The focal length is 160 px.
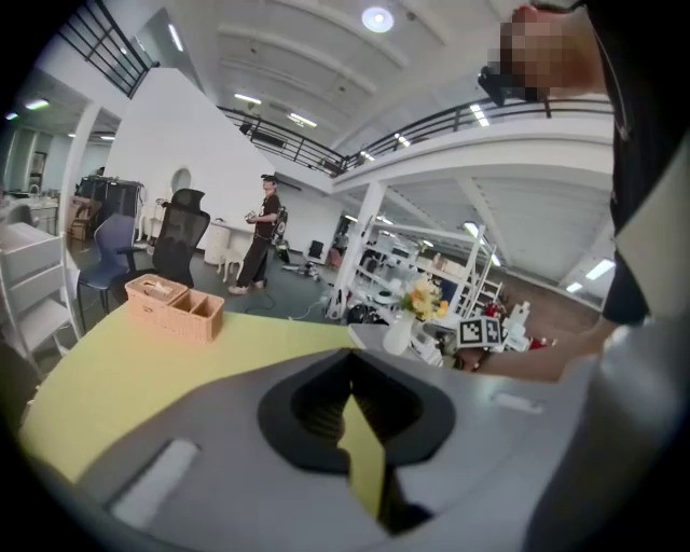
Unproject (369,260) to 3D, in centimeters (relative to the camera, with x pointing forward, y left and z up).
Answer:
(274.7, -38.0, 17.2)

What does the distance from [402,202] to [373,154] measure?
1512mm

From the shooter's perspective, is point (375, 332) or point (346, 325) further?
point (346, 325)

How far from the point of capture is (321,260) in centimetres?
645.8

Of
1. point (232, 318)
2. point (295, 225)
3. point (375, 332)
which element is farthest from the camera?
point (295, 225)

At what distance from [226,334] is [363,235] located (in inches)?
109.58

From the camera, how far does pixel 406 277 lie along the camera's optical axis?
229.4cm

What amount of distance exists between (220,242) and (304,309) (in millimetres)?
1893

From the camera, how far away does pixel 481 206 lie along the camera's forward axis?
2211 millimetres

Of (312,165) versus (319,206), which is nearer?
(312,165)

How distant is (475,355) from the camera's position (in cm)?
28.5

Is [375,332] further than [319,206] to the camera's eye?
No

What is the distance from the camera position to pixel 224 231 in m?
2.365

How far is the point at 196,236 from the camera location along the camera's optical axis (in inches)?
37.37

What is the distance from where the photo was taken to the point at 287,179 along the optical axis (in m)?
4.716

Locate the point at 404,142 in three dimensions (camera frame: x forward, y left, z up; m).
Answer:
(2.880, -1.252, 2.770)

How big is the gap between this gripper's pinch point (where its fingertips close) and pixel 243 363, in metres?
0.447

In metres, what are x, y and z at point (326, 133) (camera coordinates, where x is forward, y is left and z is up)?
(6.022, 0.942, 6.208)

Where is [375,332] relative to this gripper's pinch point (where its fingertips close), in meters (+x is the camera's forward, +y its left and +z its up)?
(0.668, -0.136, -0.260)

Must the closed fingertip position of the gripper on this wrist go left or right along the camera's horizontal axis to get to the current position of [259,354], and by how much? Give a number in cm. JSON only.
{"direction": "left", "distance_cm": 27.7}

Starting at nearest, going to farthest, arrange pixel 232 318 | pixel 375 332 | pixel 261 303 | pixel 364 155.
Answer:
pixel 232 318 < pixel 375 332 < pixel 261 303 < pixel 364 155

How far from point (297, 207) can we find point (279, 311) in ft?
14.503

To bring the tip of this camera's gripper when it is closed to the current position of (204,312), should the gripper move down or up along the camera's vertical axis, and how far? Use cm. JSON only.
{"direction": "down", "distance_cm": 8.7}

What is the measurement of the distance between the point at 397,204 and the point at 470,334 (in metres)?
4.107

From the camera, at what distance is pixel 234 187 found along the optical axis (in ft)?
8.053

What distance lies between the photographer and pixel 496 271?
5.031 metres

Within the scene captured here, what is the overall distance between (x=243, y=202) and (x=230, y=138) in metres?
1.261
